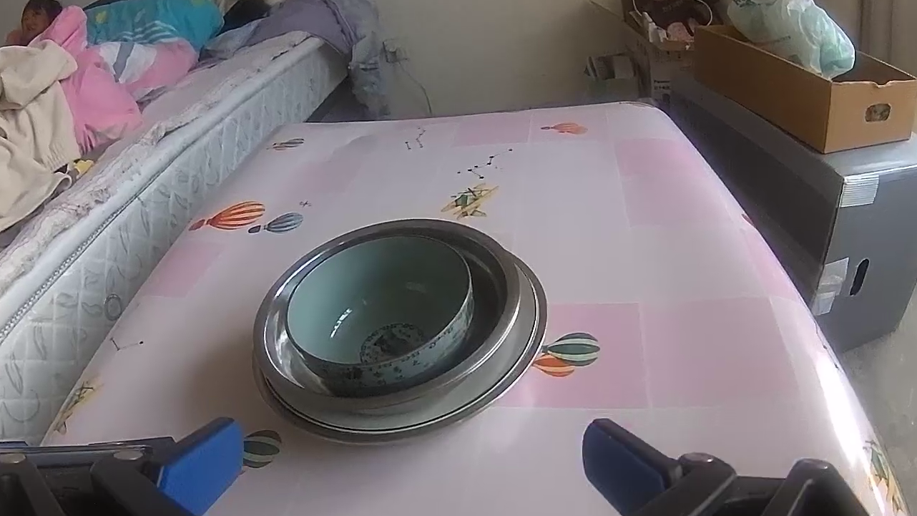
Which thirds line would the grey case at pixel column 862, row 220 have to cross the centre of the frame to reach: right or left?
left

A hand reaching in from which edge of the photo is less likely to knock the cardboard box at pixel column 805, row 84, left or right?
left

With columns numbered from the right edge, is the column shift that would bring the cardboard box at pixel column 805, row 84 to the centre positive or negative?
positive

